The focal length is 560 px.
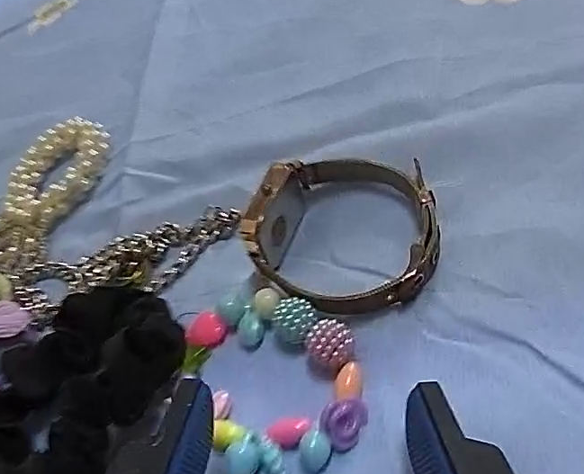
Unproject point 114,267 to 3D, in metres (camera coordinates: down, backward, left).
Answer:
(0.011, -0.202, 0.067)

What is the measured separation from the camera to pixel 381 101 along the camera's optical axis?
0.704ft

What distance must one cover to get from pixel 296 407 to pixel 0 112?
0.282 meters

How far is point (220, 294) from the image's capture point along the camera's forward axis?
7.11 inches

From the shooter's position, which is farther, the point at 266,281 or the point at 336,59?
the point at 336,59

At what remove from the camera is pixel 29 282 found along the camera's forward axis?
8.36 inches

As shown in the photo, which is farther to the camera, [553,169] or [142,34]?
[142,34]

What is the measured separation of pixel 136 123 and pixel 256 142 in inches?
2.75

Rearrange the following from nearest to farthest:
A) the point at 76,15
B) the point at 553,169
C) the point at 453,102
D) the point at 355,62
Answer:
the point at 553,169 → the point at 453,102 → the point at 355,62 → the point at 76,15

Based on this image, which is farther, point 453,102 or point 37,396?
point 453,102

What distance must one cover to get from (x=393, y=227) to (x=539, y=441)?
83 millimetres

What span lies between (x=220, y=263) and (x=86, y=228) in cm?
7.1

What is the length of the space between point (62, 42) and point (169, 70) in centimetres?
12.8

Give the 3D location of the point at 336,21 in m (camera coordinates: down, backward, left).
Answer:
(-0.107, -0.259, -0.022)

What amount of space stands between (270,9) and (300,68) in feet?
0.212

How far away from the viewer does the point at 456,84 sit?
0.210 meters

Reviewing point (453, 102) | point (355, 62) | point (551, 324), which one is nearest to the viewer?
point (551, 324)

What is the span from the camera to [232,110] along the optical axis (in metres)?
0.238

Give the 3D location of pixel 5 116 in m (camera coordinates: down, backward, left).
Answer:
(-0.076, -0.310, 0.180)

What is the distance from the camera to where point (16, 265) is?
8.67 inches

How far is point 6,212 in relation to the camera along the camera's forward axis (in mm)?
236

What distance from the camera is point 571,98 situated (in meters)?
0.187

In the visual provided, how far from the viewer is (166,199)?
0.217 meters
